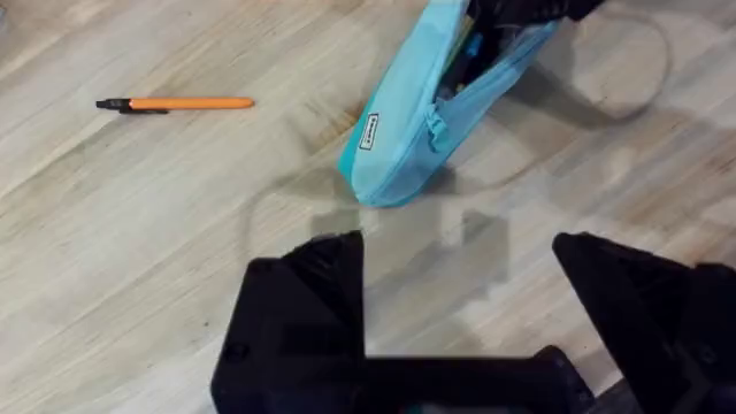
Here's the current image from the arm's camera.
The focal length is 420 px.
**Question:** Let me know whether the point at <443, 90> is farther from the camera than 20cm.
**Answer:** yes

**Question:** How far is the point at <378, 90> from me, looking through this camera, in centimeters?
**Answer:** 37.2cm

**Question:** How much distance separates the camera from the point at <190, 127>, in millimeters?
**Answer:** 403mm

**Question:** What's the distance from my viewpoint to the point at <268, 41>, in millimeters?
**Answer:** 404mm

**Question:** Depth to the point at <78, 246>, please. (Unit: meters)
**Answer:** 0.401m

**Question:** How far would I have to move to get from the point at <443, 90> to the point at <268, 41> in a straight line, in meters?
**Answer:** 0.184m

